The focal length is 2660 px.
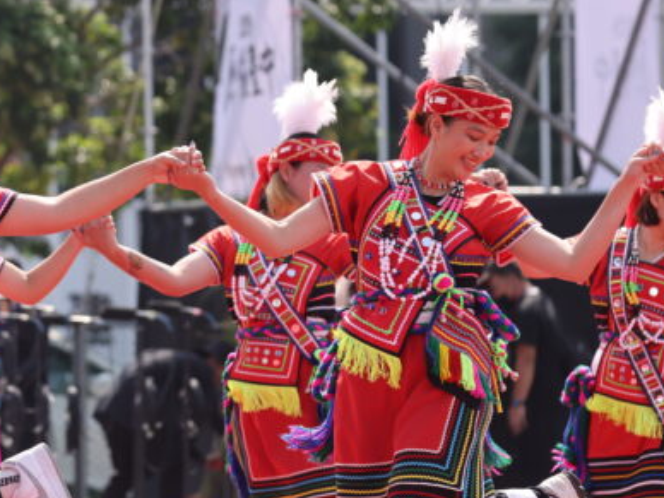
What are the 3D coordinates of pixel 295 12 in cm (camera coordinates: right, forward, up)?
(-24, 1716, 151)

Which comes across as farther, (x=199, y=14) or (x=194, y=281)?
(x=199, y=14)

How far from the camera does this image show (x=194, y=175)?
23.2ft

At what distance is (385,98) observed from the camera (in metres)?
37.6

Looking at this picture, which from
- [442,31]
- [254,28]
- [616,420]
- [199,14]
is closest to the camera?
[442,31]

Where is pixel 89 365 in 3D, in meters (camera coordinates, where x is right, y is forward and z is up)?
(-1.88, 20.60, -0.90)

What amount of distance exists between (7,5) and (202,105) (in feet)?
10.6

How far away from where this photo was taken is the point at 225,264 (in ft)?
29.5

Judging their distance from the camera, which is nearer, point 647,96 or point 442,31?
point 442,31

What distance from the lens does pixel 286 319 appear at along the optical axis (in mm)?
9189

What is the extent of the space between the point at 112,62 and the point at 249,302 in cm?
2107

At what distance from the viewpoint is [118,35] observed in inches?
1180

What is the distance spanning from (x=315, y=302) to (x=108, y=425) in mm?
6790

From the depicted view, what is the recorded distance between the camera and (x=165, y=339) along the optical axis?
15703 mm

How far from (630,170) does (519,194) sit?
9.13 m

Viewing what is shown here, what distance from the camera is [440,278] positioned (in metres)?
7.38

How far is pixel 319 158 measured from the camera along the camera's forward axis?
9239 millimetres

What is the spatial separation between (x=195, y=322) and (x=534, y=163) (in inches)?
1112

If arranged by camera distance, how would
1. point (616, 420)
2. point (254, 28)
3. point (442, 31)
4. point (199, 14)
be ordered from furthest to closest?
point (199, 14), point (254, 28), point (616, 420), point (442, 31)

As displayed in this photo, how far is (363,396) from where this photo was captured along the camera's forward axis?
7462 mm

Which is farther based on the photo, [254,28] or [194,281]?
[254,28]

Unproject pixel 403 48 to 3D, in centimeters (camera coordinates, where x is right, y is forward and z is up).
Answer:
(107, 4080, 304)

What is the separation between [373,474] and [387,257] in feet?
1.98
